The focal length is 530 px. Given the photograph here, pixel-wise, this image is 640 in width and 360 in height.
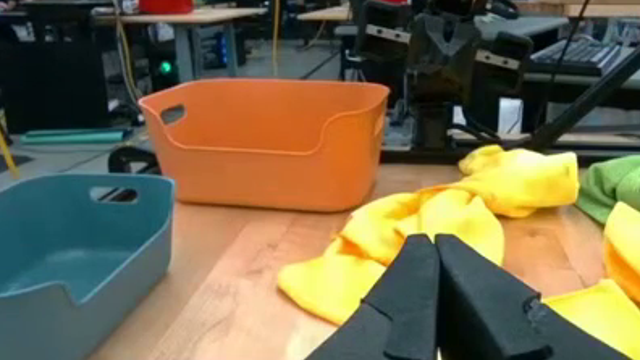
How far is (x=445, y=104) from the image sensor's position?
723 mm

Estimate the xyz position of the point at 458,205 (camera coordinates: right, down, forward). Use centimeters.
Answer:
(12.7, 2.4, 47.0)

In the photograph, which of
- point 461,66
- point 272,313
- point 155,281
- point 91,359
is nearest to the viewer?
point 91,359

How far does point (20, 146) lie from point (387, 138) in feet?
12.37

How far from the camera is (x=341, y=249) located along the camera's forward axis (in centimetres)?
46.7

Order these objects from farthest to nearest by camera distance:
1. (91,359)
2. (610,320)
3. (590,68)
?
(590,68), (91,359), (610,320)

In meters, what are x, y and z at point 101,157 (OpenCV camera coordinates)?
(-1.396, -0.146, 3.570)

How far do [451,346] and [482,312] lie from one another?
0.72 inches

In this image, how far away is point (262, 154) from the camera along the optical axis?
575 mm

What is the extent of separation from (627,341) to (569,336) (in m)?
0.29

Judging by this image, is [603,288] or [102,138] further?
[102,138]

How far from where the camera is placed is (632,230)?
402 millimetres

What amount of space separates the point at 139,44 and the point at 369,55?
14.014ft

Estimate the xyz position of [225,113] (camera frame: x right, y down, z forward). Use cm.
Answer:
(-12.9, -9.3, 75.4)

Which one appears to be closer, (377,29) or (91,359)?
(91,359)

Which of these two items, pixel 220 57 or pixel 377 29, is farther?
pixel 220 57

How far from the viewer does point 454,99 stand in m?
0.71

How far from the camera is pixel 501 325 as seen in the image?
0.216 ft

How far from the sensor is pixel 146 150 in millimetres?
726

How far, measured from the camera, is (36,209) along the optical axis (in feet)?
1.65

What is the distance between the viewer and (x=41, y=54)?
155.70 inches

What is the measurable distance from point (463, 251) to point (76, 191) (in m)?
0.49

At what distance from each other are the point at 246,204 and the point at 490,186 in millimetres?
277
